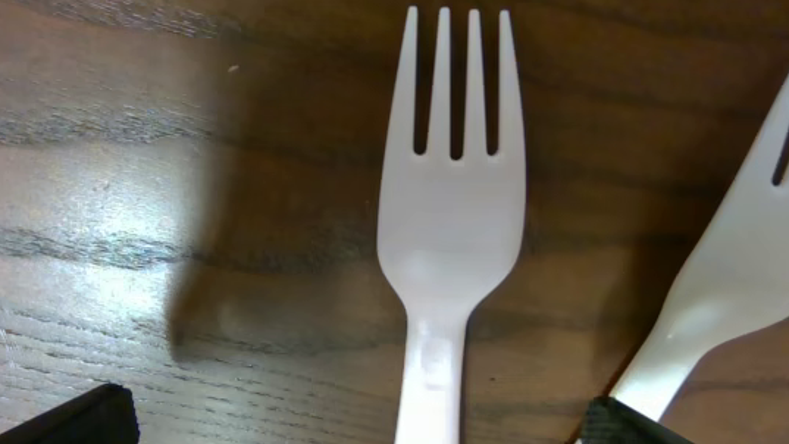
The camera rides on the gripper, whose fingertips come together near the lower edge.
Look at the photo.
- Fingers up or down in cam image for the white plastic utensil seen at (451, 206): up
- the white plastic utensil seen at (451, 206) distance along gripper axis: 1 centimetre
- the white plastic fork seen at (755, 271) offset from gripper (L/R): 7 centimetres right
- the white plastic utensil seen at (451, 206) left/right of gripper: right
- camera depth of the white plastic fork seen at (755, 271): 9 centimetres
